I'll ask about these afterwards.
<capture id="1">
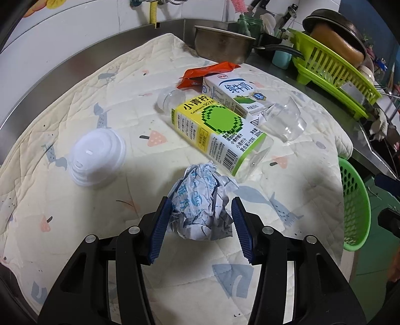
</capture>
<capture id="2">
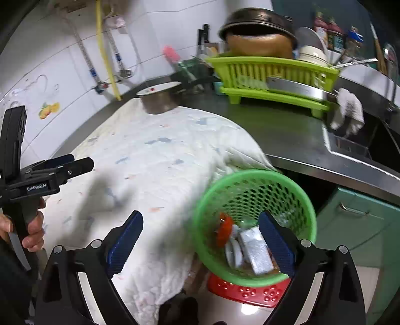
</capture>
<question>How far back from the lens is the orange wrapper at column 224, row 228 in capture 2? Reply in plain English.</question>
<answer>It's 0.345 m away.</answer>
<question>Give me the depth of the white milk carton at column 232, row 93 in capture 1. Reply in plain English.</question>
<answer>It's roughly 0.199 m from the lens.</answer>
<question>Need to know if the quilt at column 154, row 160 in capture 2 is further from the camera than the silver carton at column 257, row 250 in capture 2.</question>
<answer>yes</answer>
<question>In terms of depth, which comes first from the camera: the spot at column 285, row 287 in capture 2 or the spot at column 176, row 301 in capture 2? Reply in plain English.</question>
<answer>Should be the spot at column 285, row 287 in capture 2.</answer>
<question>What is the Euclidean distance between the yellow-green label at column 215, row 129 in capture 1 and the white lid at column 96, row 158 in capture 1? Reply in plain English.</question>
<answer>About 0.144 m apart.</answer>
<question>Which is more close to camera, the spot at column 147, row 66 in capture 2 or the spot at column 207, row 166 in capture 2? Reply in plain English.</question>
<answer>the spot at column 207, row 166 in capture 2</answer>
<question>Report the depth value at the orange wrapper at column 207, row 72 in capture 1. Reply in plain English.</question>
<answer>0.222 m or so.</answer>
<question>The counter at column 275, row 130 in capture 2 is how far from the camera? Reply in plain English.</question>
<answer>About 0.364 m from the camera.</answer>
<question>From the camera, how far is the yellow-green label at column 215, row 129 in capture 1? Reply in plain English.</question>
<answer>0.156 m, roughly.</answer>
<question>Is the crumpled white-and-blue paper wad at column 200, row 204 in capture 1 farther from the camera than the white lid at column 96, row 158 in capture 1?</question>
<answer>no</answer>
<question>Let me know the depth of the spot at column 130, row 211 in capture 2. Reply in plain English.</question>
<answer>0.280 m from the camera.</answer>
